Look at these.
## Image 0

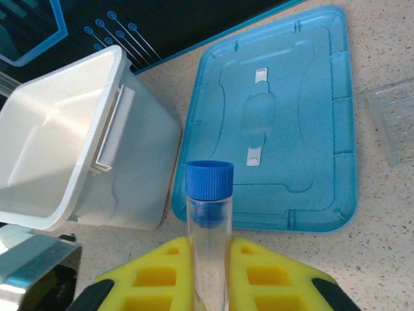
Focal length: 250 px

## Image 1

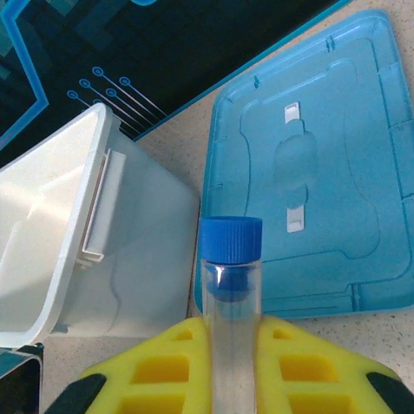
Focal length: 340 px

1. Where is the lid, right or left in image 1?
right
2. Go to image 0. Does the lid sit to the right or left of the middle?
right
